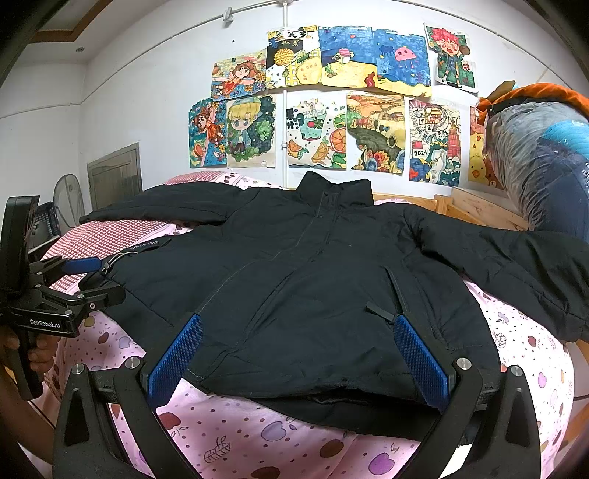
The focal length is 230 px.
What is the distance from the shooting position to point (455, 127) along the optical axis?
2.394ft

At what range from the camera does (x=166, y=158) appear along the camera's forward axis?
3.710 ft

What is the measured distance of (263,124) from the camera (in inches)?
37.15

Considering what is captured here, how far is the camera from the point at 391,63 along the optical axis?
0.69 m

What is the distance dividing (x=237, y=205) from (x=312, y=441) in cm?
46.5

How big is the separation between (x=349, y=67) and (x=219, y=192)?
798 mm

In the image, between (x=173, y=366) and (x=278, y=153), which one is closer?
(x=173, y=366)

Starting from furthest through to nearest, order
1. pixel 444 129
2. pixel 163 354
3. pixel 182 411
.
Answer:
pixel 444 129 → pixel 182 411 → pixel 163 354

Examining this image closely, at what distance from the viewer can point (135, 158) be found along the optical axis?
115.5 centimetres

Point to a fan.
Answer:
(67,199)

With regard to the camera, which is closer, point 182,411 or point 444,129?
point 182,411

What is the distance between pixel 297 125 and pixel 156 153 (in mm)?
920

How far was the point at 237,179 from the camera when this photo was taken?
73.7cm

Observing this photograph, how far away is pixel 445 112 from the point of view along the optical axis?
71.8 centimetres

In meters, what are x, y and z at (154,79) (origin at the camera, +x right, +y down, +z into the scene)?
(-0.943, -1.110, 0.945)

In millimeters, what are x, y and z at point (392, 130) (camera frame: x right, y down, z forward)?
(408, -504, 823)

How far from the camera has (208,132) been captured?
3.344 feet

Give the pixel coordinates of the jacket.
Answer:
[313, 287]

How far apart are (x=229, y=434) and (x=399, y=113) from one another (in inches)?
43.04
